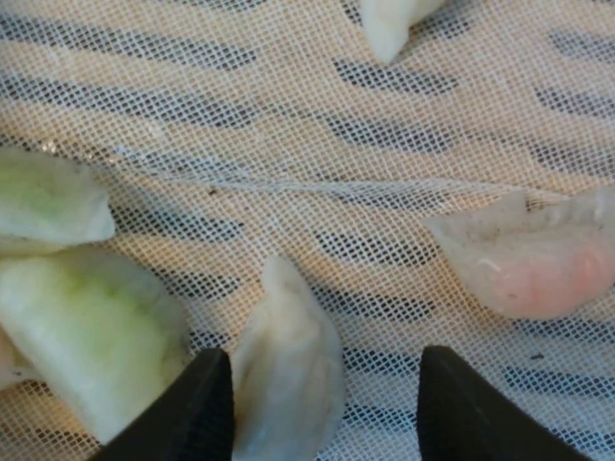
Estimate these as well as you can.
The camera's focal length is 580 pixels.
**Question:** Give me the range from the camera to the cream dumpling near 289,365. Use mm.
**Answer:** roughly 121 millimetres

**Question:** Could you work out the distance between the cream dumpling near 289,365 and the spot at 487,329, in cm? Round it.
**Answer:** roughly 5 centimetres

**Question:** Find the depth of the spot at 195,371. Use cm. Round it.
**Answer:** roughly 10 centimetres

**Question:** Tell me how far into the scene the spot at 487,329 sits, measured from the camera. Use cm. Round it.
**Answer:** roughly 14 centimetres

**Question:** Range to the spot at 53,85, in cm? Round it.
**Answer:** roughly 13 centimetres

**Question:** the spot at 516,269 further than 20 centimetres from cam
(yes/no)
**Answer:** no

